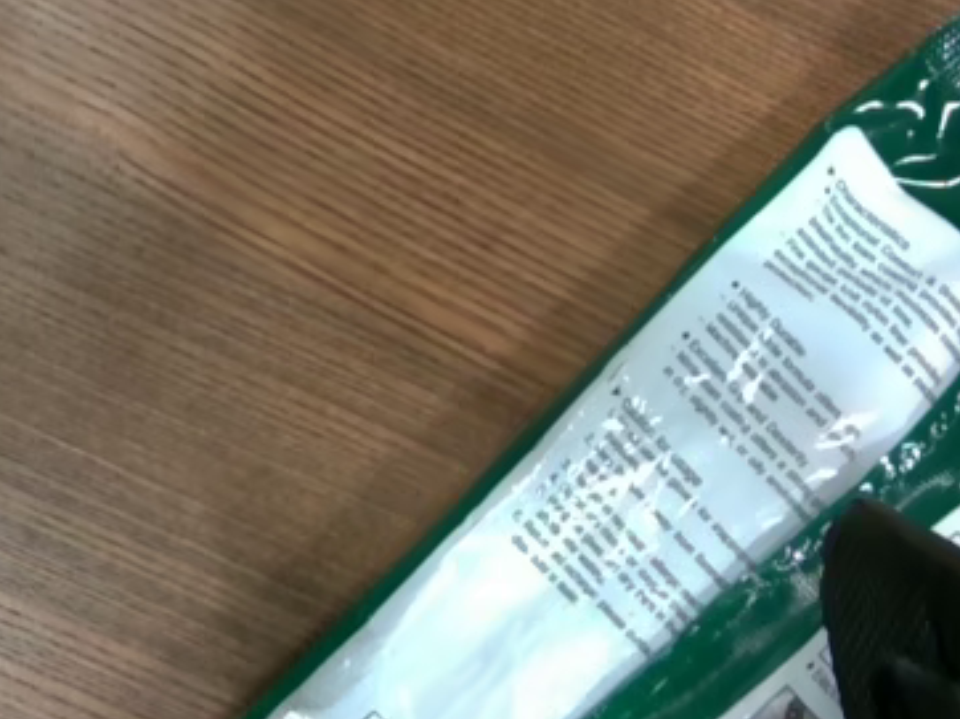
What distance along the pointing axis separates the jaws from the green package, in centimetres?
8.1
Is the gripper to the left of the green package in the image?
Yes.
